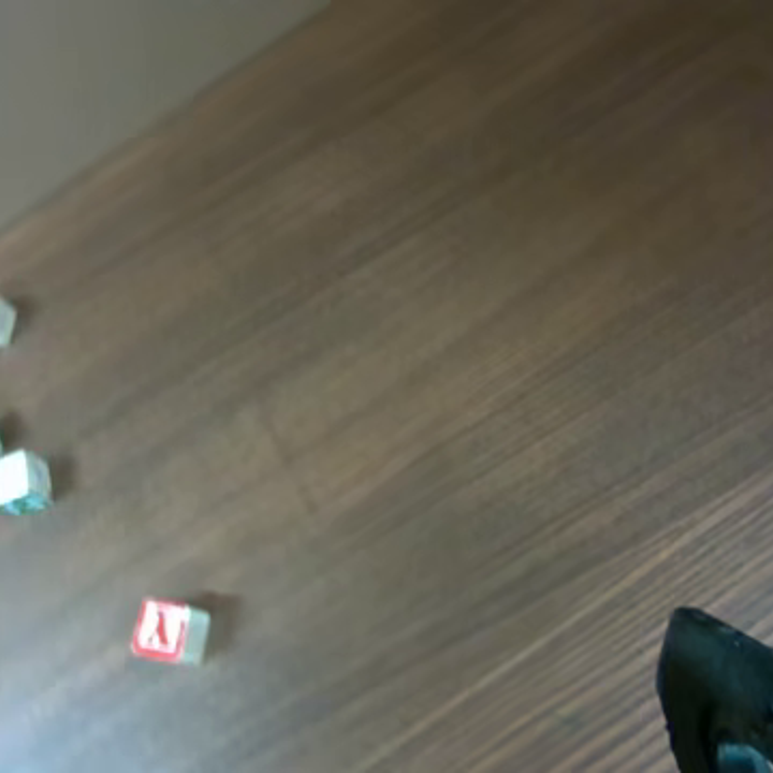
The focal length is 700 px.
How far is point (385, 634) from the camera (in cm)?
38.5
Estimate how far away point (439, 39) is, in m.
0.565
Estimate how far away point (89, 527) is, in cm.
46.1
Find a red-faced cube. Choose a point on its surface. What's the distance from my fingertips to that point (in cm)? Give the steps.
Where the fingertips would meet: pixel (322, 640), depth ≈ 9.5 cm
Red-faced cube: pixel (174, 623), depth ≈ 38.8 cm
Forward = object depth - fingertip depth = 38.8 - 9.5 = 29.3 cm
Right of the fingertips ≈ -8.3 cm
Down from the fingertips ≈ 9.8 cm
Straight-line distance = √(forward² + right² + down²) = √(29.3² + (-8.3)² + 9.8²) = 32.0 cm
